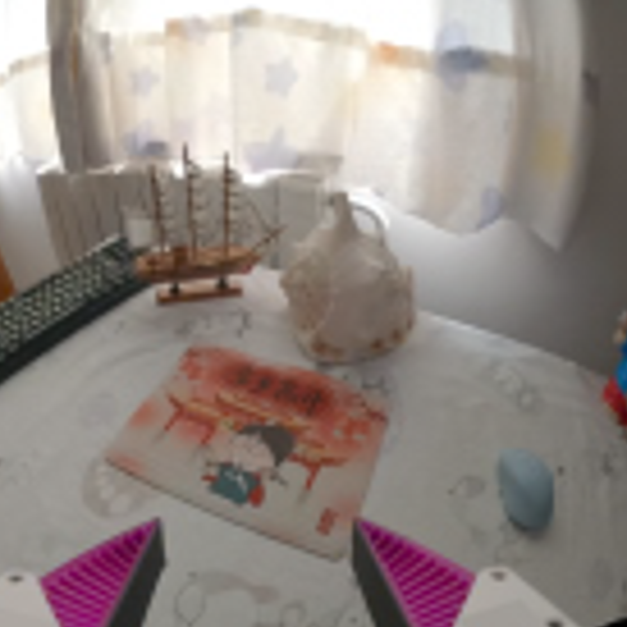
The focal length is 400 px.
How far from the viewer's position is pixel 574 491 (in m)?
0.373

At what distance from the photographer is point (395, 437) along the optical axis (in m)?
0.424

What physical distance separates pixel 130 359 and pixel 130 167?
1.860 feet

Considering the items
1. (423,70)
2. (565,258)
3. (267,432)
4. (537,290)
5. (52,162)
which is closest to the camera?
(267,432)

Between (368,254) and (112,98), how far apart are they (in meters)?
0.686

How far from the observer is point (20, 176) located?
1038 mm

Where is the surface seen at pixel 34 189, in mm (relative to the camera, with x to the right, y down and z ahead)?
(-899, -457, 1051)

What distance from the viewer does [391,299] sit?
0.496 metres

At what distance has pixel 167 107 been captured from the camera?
0.707 meters

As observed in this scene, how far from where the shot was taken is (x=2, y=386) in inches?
15.67

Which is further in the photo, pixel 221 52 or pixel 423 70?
pixel 221 52

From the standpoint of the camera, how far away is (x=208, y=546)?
0.978 feet

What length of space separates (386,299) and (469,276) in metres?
0.418

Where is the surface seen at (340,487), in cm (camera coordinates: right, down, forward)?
(3.0, 16.7, 36.4)

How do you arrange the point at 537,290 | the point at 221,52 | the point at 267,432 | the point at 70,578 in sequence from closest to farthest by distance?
the point at 70,578, the point at 267,432, the point at 221,52, the point at 537,290

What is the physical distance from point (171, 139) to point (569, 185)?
2.509 feet

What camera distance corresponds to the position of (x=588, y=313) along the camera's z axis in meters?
0.731

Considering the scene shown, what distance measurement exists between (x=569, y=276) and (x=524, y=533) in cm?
58.8

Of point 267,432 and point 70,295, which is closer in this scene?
point 267,432

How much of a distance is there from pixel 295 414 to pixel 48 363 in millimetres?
333

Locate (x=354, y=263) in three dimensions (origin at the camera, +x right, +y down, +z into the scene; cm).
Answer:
(4.9, -6.0, 47.2)

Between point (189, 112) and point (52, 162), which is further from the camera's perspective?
point (52, 162)

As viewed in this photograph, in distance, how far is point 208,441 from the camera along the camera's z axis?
1.269 feet
